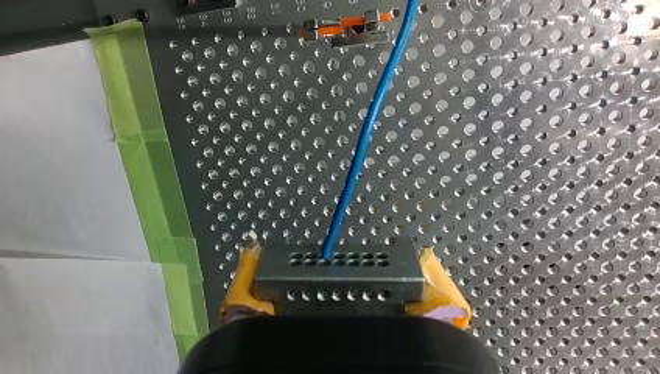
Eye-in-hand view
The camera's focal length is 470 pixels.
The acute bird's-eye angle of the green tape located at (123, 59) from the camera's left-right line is 82°.
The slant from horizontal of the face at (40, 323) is 5°.
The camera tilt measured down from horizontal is 69°.
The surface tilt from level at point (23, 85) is 1°.
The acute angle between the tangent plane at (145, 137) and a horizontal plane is 0°.
